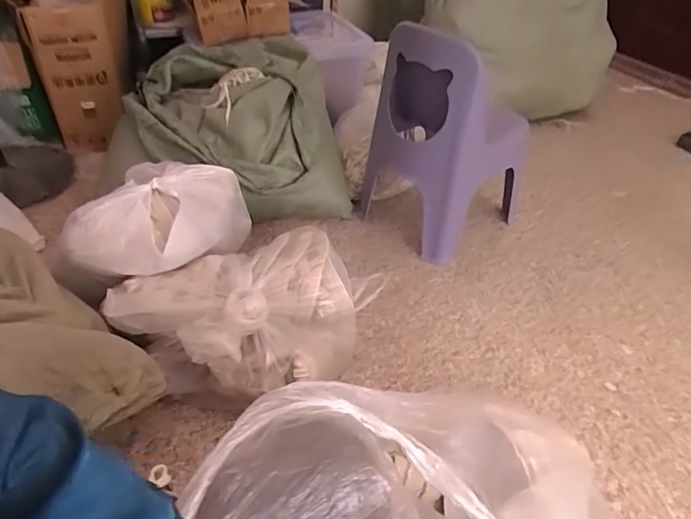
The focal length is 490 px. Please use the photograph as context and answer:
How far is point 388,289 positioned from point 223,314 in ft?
1.650

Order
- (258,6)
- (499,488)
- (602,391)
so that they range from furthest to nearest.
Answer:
(258,6), (602,391), (499,488)

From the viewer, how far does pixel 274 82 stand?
135.3cm

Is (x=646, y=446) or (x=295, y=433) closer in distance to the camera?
(x=295, y=433)

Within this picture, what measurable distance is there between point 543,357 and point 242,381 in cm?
68.8

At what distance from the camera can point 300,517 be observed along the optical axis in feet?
1.348

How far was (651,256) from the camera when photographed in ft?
4.637

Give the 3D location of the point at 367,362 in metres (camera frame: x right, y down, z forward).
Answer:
(0.050, 0.238, 1.127)

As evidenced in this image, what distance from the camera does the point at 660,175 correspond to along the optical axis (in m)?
1.741

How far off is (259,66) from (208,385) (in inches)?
35.63

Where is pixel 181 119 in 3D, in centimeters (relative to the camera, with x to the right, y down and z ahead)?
(-45.8, -39.1, 136.7)

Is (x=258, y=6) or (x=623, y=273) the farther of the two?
(x=258, y=6)

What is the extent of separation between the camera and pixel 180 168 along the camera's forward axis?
3.499 ft

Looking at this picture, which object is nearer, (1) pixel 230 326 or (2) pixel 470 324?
(1) pixel 230 326

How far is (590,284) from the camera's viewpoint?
1316 mm

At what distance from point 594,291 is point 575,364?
267 millimetres

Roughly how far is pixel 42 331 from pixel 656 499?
110.8 centimetres

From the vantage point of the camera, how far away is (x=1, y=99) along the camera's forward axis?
1850 millimetres

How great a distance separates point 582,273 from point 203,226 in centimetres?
101.2

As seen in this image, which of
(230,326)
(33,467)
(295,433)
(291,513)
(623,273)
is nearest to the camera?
(33,467)

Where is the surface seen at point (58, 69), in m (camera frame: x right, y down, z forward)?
(-1.032, -0.681, 1.756)

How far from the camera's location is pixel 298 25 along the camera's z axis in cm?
157.6

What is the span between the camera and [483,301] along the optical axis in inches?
50.03
